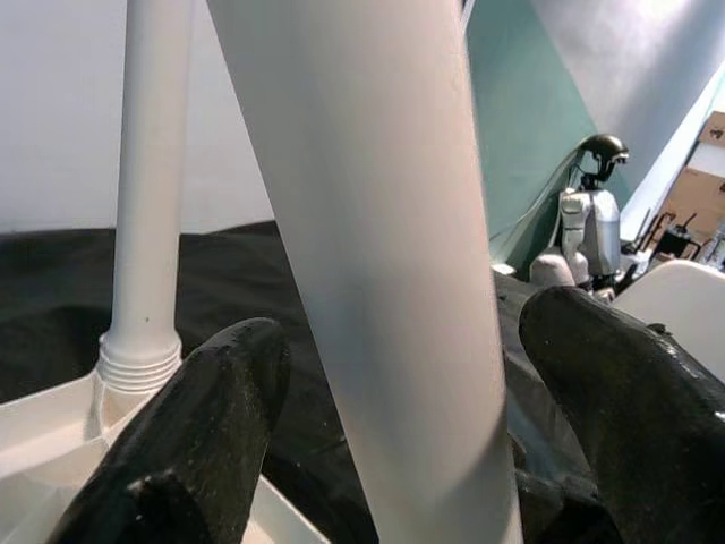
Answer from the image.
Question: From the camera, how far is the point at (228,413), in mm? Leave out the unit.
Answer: 69

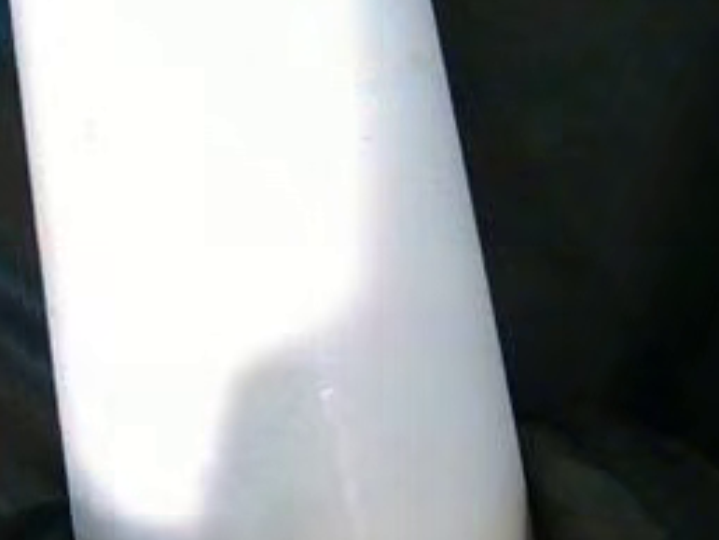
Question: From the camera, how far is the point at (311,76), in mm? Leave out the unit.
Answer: 82

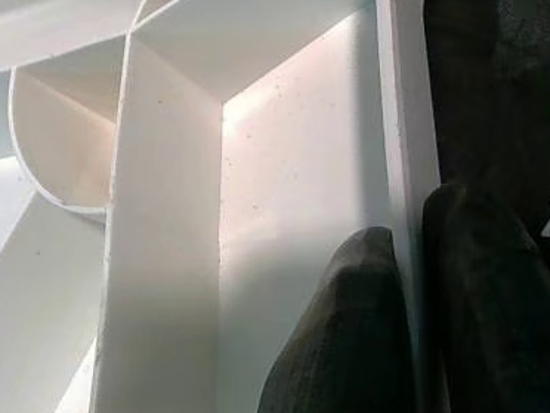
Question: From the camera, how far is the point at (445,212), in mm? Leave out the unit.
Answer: 80

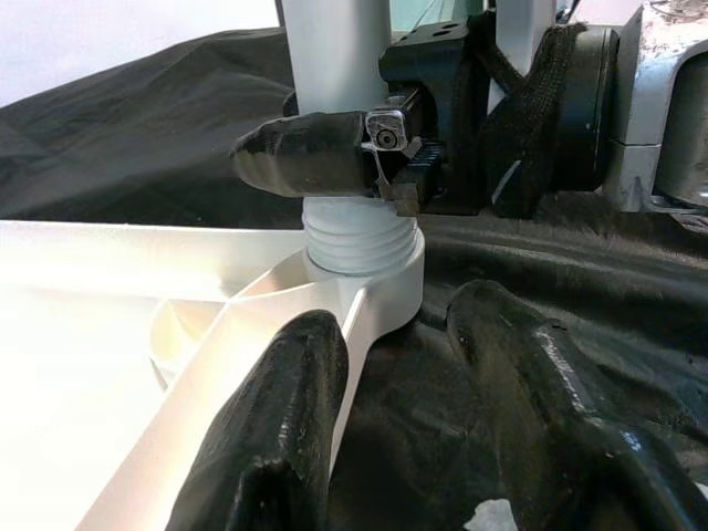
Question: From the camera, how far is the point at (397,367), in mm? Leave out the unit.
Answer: 178

